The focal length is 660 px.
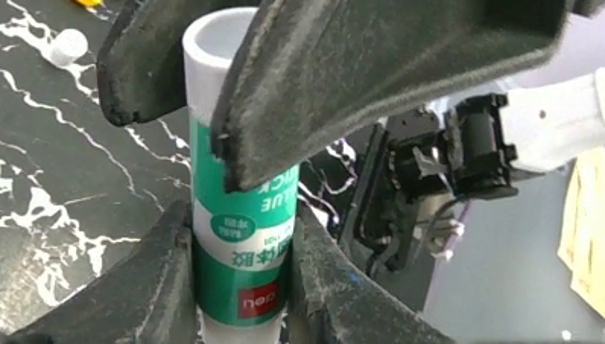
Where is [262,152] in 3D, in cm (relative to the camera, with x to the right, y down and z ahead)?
(-0.6, -0.3, 9.3)

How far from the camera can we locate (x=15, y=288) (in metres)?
0.387

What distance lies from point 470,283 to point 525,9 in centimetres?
64.2

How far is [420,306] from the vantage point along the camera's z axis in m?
0.665

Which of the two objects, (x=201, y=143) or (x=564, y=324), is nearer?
(x=201, y=143)

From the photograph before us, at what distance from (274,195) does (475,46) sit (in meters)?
0.049

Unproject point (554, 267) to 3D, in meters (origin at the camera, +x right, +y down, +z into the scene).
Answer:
(0.323, 0.122, 0.882)

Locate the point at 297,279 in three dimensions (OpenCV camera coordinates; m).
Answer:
(-0.001, 0.016, 0.098)

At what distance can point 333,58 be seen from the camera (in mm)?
99

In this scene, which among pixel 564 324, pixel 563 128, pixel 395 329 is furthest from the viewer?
pixel 564 324

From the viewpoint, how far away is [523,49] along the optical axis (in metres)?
0.128

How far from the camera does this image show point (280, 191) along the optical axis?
112 millimetres

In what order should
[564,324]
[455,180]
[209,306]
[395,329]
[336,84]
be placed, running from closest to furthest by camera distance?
[395,329] → [336,84] → [209,306] → [455,180] → [564,324]

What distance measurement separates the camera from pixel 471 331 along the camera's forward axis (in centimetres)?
71.8

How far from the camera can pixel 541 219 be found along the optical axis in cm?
89.0

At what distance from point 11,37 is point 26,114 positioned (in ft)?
0.177

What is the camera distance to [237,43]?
10.2 cm

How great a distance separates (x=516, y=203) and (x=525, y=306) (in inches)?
5.02

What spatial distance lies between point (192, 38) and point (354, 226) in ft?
1.742

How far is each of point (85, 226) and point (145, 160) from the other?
2.69 inches

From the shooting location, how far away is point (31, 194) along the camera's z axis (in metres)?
0.406

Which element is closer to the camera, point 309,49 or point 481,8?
point 309,49

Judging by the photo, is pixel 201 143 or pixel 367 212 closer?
pixel 201 143
